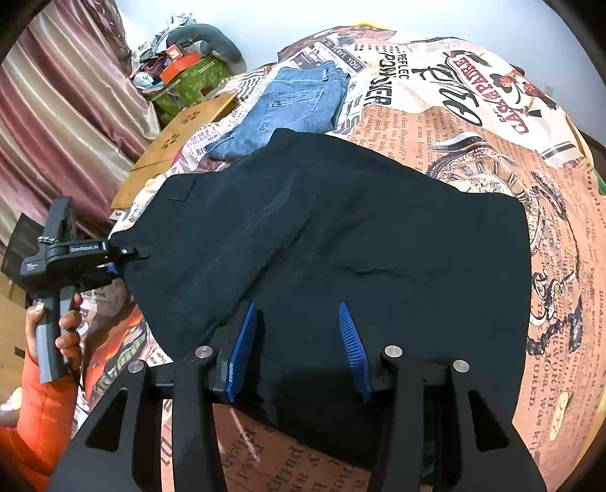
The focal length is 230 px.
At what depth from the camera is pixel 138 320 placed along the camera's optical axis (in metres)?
0.19

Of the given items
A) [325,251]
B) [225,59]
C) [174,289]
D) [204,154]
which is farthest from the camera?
[225,59]

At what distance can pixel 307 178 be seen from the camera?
19.0 cm

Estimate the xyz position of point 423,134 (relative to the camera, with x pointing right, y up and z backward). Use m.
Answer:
(0.154, 0.140, -0.227)

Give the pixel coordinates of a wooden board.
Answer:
[178,143]

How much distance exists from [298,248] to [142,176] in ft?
2.23

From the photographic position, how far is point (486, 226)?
0.13m

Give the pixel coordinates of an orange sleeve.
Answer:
(38, 416)

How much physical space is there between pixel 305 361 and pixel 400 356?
0.179 ft

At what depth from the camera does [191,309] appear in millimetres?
156

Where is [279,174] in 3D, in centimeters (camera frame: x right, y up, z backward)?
(-1.5, 7.1, -21.1)

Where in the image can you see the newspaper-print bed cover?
(492,125)

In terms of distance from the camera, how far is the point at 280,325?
128 mm

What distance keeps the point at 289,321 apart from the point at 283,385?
38 mm

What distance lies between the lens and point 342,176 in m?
0.18

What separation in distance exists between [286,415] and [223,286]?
0.10 metres

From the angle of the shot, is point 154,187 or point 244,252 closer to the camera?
point 244,252

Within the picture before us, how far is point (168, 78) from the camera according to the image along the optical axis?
39.73 inches

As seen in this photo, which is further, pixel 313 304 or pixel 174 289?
pixel 174 289

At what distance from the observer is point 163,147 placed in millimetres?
641
